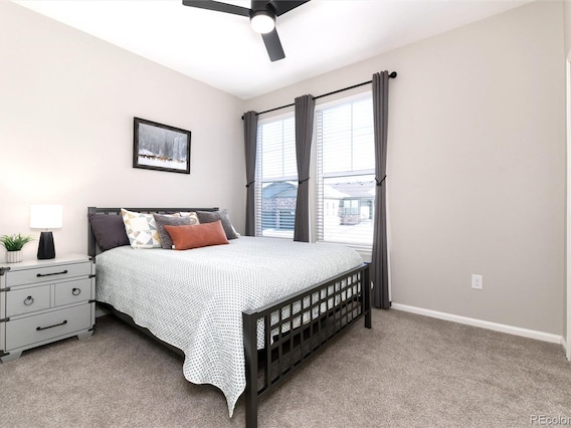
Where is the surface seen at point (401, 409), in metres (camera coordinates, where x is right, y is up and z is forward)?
(0.62, -1.05, 1.52)

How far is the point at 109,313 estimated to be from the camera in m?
2.79

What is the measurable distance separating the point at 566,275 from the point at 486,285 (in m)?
0.57

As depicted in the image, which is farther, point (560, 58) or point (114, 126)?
point (114, 126)

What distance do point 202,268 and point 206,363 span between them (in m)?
0.55

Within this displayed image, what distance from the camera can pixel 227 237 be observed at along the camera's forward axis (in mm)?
3315

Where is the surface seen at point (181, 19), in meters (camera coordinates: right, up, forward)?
(-0.97, 1.81, 2.54)

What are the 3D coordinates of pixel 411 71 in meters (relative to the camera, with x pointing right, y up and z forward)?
(1.34, 1.52, 3.03)

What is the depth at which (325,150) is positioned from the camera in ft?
12.1

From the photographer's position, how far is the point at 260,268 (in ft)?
5.59

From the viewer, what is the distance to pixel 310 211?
3769mm

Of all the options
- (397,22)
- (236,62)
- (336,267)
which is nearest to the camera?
(336,267)

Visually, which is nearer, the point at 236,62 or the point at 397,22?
the point at 397,22

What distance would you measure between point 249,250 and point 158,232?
997mm

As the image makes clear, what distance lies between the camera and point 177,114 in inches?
140

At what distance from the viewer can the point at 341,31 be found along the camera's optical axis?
2800 mm

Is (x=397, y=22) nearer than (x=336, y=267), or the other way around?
(x=336, y=267)

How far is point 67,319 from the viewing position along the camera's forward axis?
2151 millimetres

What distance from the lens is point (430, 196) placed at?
2.93 m

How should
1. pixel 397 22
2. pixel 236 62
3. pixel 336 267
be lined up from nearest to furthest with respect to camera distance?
pixel 336 267, pixel 397 22, pixel 236 62

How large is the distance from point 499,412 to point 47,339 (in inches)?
118

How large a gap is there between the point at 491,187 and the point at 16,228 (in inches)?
166

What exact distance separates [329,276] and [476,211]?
5.42 feet
